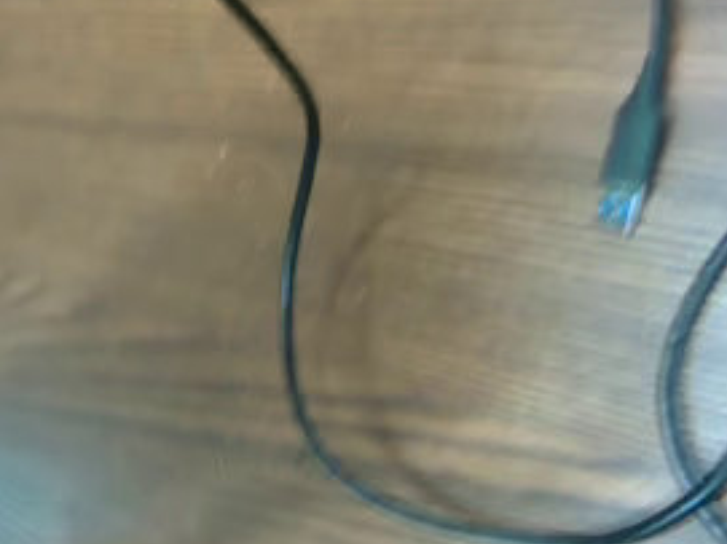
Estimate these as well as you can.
Pixel (36, 389) further away than pixel (331, 138)? Return a boolean. -> true
Report the depth value at pixel (425, 288). Reply in plain English. -> Pixel (425, 288) sits about 12.7 inches away.
So how far away from us is pixel (591, 111) in this picture? Reply in plain English. -> Close to 11.8 inches.
Depth to pixel (492, 57), please. Reply in plain English. -> Maybe 12.6 inches.
How far is it from pixel (591, 111) over to pixel (148, 325)? Reply in plain English. -> Somewhere around 8.3 inches.
If I'm looking through this camera, how far away is pixel (280, 427)? Reply in plain English. -> I'd say 13.7 inches.
how far away is pixel (148, 325) from the camera in this shot
Reply in plain English. -> Approximately 15.5 inches.
How far is pixel (425, 288) from pixel (331, 138)? Reply in plain English. -> Just about 3.0 inches.
